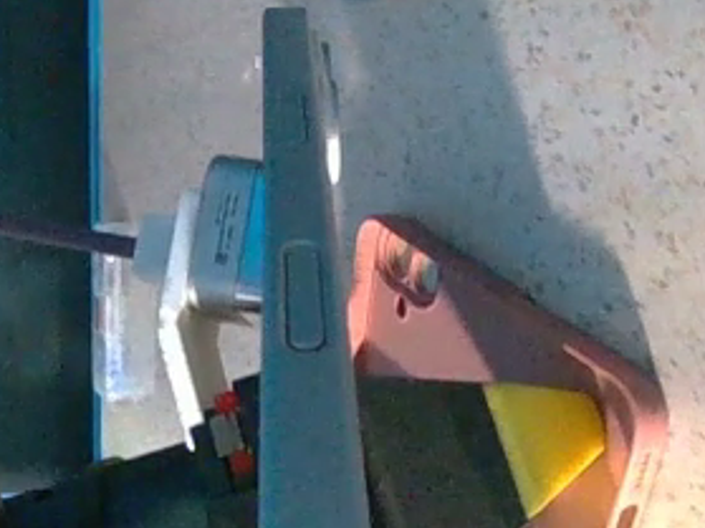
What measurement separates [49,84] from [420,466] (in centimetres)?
66.5

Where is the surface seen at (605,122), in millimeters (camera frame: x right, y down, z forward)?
(68, -38, 270)

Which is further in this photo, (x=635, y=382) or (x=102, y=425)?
(x=102, y=425)

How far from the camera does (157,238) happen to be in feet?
0.911

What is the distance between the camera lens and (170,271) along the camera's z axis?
25.7 centimetres

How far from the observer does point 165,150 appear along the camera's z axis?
62.1 centimetres

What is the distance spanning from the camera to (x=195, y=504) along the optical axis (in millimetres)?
241

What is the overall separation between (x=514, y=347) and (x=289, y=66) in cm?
17.4

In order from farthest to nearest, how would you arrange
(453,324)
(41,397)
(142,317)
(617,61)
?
(41,397) > (142,317) > (453,324) > (617,61)

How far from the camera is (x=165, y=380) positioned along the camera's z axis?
2.099ft

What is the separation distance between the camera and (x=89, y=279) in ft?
2.774

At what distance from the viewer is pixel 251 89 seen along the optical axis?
489 millimetres

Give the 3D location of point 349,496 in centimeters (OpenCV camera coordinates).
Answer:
(0.0, 1.8, 7.6)

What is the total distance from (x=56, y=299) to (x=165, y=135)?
0.277 metres

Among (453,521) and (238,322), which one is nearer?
(453,521)

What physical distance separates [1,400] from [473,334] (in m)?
0.616

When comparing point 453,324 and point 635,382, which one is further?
point 453,324

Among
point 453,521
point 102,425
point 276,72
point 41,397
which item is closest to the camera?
point 276,72

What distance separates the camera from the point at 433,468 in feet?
0.806

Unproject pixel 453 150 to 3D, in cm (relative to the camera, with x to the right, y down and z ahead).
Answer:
(3.3, -3.8, 33.3)

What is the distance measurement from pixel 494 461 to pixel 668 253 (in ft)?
0.223

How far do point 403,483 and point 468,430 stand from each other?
2.1 centimetres

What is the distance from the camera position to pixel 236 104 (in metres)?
0.508
